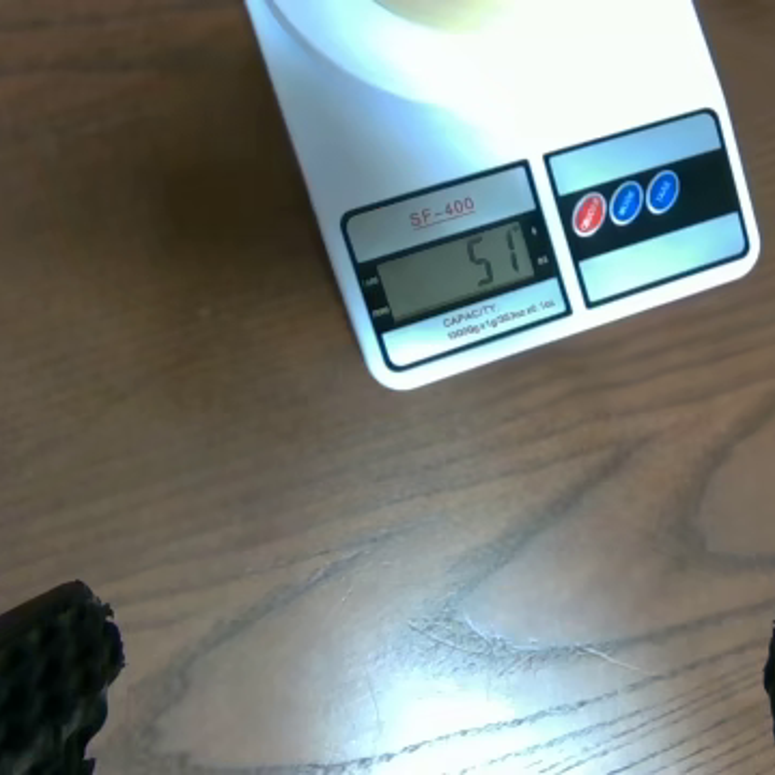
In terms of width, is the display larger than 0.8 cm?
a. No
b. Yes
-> b
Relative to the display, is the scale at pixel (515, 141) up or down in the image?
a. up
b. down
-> a
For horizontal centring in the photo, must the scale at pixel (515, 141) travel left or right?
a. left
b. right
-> a
